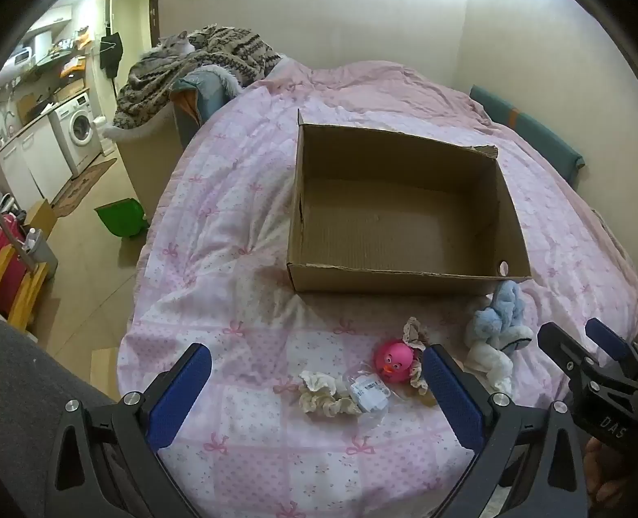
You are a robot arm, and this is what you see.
Work out how far the bed located at [246, 223] is from the camera's viewpoint. [centimetres]
If it isn't there, say 'not visible'. 36.2 cm.
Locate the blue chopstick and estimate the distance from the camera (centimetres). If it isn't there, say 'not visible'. not visible
i need the depth for the spot at pixel [232, 253]
[centimetres] 32.9 cm.
Range to the spot at pixel [412, 290] (centimetres)? 26.9 cm.
